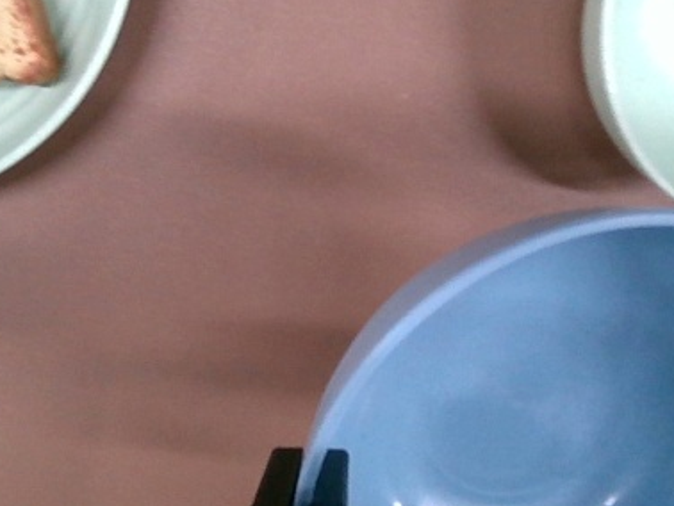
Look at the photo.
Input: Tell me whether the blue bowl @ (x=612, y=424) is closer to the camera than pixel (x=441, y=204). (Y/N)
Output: Y
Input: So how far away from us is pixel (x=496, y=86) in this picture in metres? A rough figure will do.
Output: approximately 0.26 meters
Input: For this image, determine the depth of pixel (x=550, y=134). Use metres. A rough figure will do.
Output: approximately 0.27 meters
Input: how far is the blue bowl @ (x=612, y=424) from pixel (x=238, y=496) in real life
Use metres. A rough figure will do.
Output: approximately 0.17 meters
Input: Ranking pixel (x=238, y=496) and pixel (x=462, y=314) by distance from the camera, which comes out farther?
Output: pixel (x=238, y=496)
